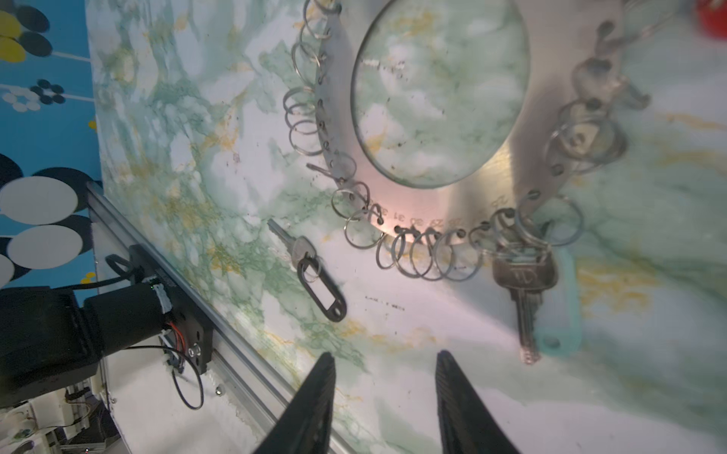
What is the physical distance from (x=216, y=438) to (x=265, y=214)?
302mm

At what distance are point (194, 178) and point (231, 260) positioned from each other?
8.8 cm

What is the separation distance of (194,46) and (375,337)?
267 mm

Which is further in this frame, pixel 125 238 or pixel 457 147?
pixel 125 238

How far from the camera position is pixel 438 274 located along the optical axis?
133 mm

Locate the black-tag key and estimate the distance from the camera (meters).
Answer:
(302, 250), 0.181 meters

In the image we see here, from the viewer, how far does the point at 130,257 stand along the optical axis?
0.356m

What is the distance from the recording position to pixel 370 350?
0.164 meters

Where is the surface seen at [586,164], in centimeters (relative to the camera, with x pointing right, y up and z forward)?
(7.6, 1.9, 9.6)

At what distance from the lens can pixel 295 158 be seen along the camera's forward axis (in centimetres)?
17.4

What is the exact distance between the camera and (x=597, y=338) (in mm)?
102

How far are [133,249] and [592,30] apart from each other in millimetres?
498

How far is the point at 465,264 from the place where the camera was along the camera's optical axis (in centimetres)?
12.5

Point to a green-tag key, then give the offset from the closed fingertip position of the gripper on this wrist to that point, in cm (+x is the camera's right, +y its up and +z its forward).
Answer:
(526, 274), offset (6.3, 2.8, 1.8)

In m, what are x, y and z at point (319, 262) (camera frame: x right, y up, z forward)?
(-0.044, -0.028, 0.177)

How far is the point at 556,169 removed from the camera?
101mm

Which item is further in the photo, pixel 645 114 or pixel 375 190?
pixel 375 190

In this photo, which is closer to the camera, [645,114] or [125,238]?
[645,114]

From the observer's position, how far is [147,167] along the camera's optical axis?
30.6 centimetres
